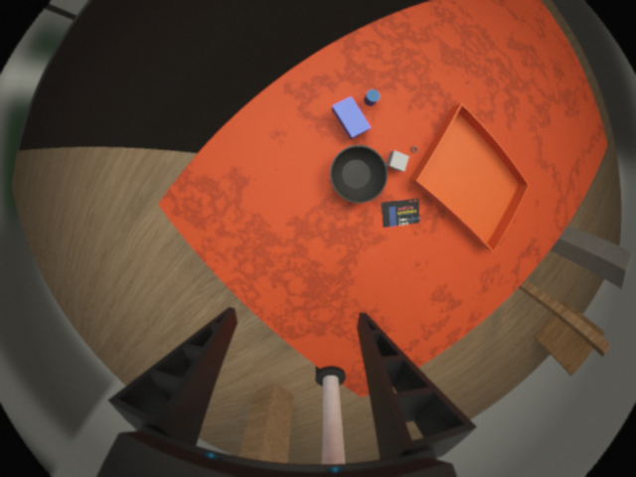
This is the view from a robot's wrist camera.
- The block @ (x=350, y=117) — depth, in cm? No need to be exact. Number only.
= 36
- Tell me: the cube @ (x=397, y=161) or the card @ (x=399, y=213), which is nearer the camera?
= cube
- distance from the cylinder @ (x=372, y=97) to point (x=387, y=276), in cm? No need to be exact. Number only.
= 38
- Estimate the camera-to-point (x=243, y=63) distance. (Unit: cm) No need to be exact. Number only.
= 51
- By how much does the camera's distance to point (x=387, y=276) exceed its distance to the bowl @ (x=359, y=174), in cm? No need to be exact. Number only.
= 7
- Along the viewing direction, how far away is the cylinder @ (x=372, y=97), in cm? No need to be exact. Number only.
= 35
